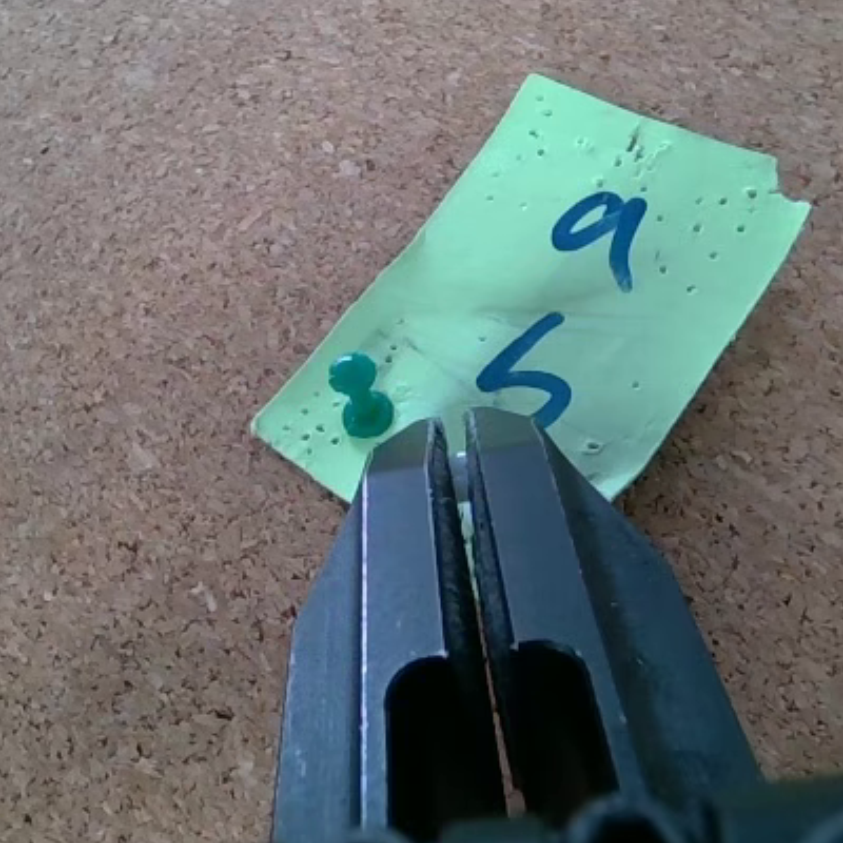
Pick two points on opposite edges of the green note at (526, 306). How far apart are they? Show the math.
Actual size ≈ 5.4 cm
Endpoints: (423, 223), (673, 424)
Size in pixels = √((673 − 423)² + (424 − 223)²) = 321 px
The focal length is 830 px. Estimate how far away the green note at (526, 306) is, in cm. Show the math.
Distance = focal length × actual size ÷ size in pixels = 830 × 5.4 ÷ 321 = 14.0 cm
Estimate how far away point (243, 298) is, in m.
0.143
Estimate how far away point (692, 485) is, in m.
0.121
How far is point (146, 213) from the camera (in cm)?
15.3
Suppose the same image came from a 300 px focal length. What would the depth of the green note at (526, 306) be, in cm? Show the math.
Distance = focal length × actual size ÷ size in pixels = 300 × 5.4 ÷ 321 = 5.0 cm
